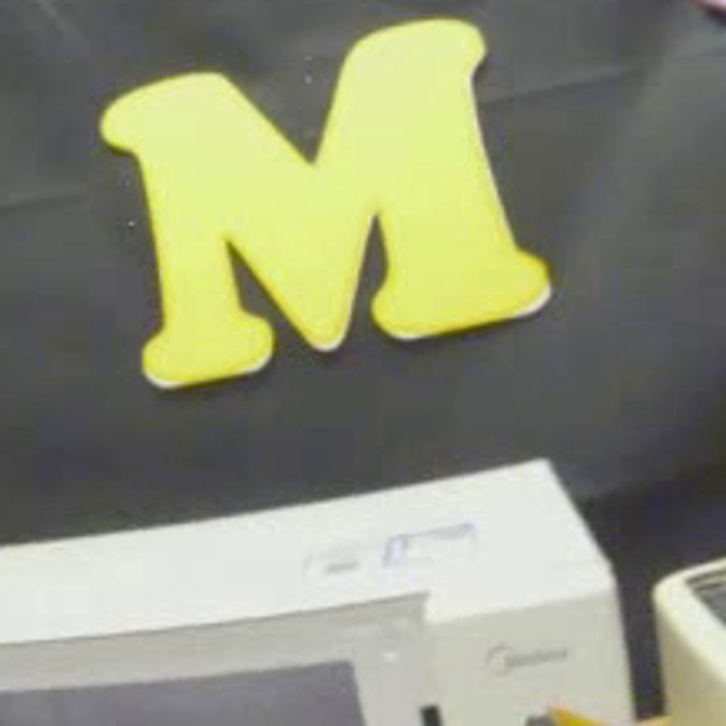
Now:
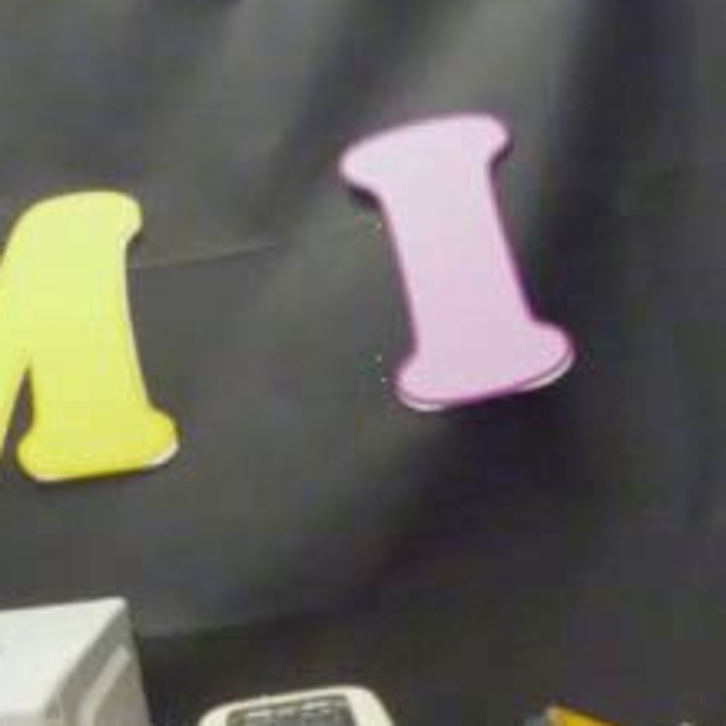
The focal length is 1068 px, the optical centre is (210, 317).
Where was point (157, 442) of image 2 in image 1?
[529, 287]
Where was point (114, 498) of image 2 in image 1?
[484, 354]
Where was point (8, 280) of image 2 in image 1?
[343, 119]
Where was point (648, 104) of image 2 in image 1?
out of view
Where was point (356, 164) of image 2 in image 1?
out of view
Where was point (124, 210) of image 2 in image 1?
[466, 37]
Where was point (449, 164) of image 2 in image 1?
out of view
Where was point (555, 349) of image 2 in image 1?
out of view
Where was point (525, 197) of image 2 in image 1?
out of view
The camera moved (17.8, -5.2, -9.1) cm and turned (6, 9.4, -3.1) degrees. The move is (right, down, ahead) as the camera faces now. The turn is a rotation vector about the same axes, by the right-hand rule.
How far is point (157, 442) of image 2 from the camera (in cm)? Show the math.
In image 1: (529, 287)
Lens distortion: too large to triangulate
Estimated depth ~ 99.9 cm
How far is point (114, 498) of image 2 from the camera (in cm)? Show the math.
In image 1: (484, 354)
Lens distortion: too large to triangulate
Estimated depth ~ 99.2 cm
